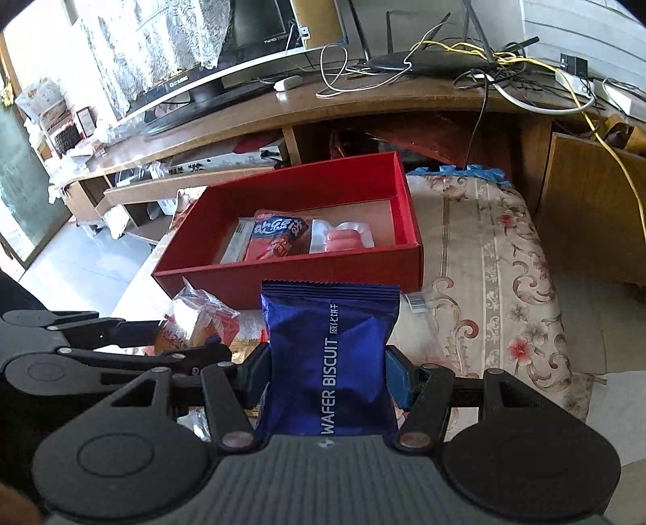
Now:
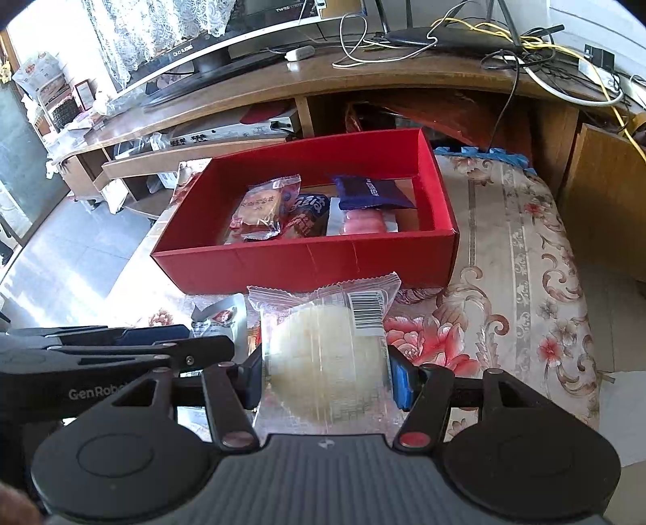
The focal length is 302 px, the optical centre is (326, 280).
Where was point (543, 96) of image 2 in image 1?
[515, 110]
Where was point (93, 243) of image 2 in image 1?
[95, 267]
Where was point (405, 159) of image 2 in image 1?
[383, 181]
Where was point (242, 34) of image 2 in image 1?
[233, 65]
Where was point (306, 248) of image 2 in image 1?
[287, 265]
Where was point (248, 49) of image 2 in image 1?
[240, 78]
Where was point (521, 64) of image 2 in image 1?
[490, 81]
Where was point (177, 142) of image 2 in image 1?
[175, 170]
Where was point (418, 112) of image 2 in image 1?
[399, 135]
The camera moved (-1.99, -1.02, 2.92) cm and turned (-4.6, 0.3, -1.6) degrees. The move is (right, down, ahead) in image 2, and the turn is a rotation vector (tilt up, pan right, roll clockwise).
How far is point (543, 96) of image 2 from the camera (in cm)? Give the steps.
Match in image 1: (515, 110)
Lens distortion: too large to triangulate
Depth by eye: about 25.7 cm
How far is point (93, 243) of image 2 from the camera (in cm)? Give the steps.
Match in image 1: (95, 267)
Lens distortion: too large to triangulate
Depth by eye: about 107.8 cm
